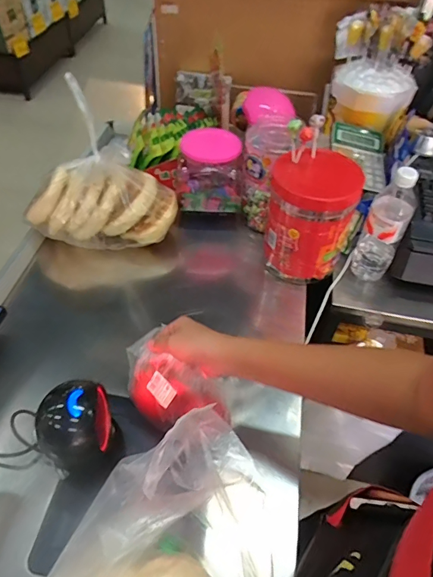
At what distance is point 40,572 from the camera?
485 mm

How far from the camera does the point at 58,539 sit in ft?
1.65

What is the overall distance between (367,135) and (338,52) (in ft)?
0.64

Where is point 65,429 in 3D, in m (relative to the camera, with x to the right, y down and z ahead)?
(-0.166, 0.154, 0.462)

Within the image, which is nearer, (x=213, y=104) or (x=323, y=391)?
(x=323, y=391)

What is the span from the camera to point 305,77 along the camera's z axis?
108.9 centimetres

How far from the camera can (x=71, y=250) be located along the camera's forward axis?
2.811 feet

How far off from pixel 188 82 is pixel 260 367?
80.2cm

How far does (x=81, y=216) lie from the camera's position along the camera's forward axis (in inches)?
30.13

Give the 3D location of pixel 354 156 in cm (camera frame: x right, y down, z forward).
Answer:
(28.3, -26.9, 86.2)

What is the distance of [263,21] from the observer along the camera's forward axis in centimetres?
99.2

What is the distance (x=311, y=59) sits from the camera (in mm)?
1038

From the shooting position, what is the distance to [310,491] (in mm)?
1333

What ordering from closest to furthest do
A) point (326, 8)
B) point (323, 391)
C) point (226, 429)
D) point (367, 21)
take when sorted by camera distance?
point (226, 429) → point (323, 391) → point (367, 21) → point (326, 8)

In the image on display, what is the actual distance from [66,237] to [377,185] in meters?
0.61

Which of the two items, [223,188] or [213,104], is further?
[213,104]

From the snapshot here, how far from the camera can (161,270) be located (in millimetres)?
959

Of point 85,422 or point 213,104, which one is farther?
point 213,104

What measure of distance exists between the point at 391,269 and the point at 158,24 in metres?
0.74

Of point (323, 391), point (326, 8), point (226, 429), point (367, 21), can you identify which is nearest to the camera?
point (226, 429)

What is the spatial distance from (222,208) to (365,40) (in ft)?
1.44

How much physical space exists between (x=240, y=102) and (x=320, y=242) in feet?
1.33

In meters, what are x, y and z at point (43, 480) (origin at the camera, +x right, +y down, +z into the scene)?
(-0.230, 0.254, 0.559)
